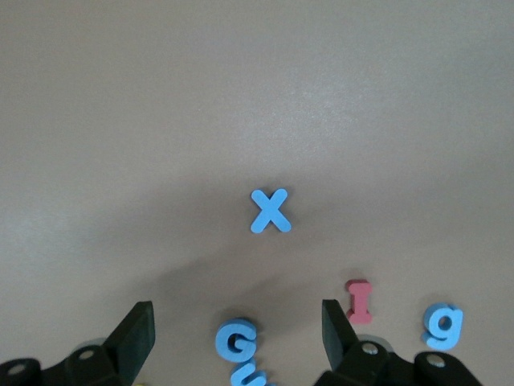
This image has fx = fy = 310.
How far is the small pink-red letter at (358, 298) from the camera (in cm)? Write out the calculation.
Physical span ~ 3.3 cm
Endpoints: (358, 280), (358, 323)
Span in the image = 323 - 280 = 43 px
Distance from the camera = focal length * physical span / span in the image = 310 * 3.3 / 43 = 23.8 cm
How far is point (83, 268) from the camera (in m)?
0.239
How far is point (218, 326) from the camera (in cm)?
24.0
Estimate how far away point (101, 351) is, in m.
0.107
